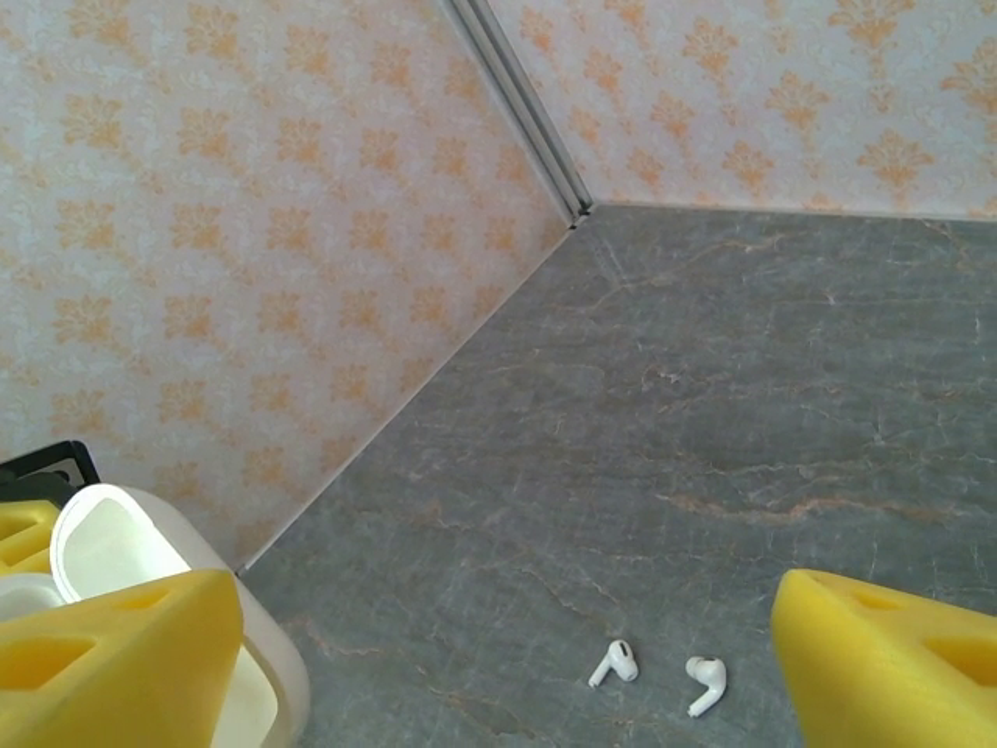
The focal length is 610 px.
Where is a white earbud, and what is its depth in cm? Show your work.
Location: (708, 670)
Opposite edges: (705, 658), (705, 711)
Apparent size = 711 - 658 = 53 px
Physical size ~ 2.7 cm
Depth = focal length * physical size / apparent size = 610 * 2.7 / 53 = 31.1 cm
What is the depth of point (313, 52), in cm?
65.4
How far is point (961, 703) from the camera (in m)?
0.058
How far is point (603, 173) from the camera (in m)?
0.802
